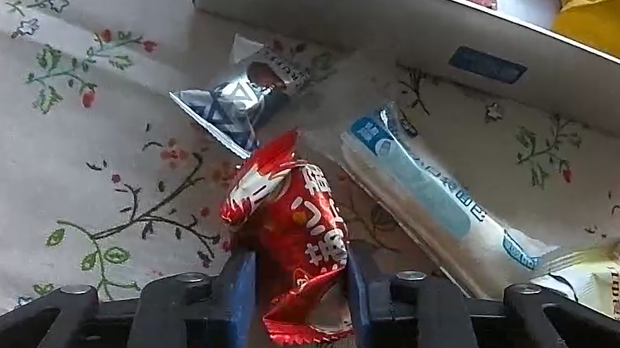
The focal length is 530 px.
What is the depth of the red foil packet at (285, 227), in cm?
14.3
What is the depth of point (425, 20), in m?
0.190
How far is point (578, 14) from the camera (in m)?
0.220
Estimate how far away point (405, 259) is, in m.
0.179
